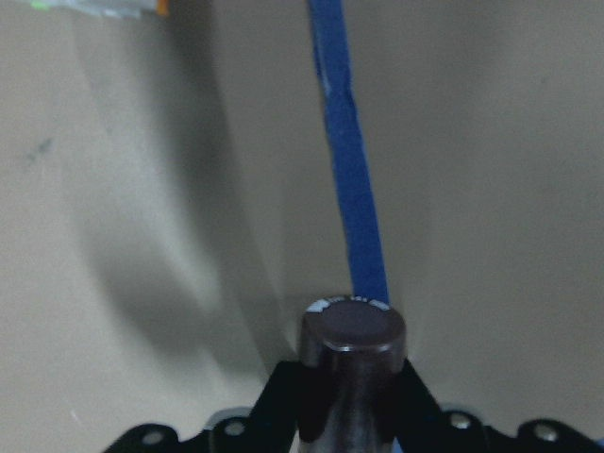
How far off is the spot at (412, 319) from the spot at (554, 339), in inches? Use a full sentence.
The estimated distance from the spot at (412, 319) to the spot at (554, 339) is 2.0 inches.
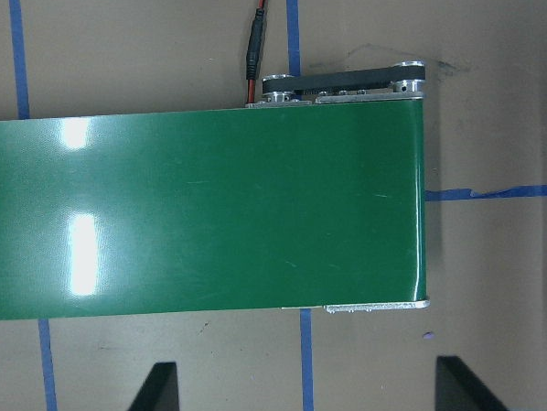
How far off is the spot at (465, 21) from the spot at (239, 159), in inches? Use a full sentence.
The estimated distance from the spot at (465, 21) to the spot at (239, 159) is 9.3 inches.
